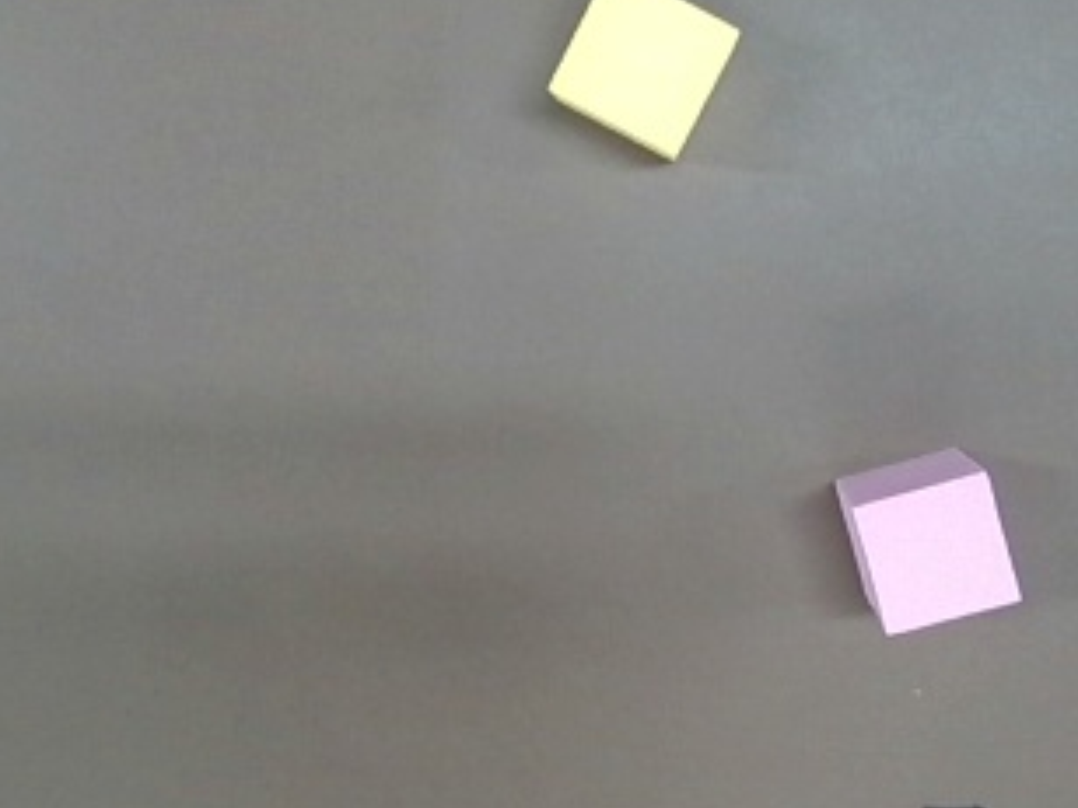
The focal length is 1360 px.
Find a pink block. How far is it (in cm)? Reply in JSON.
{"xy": [925, 515], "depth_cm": 58.2}
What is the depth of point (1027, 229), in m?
0.63
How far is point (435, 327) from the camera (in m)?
0.65
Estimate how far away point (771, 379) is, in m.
0.64
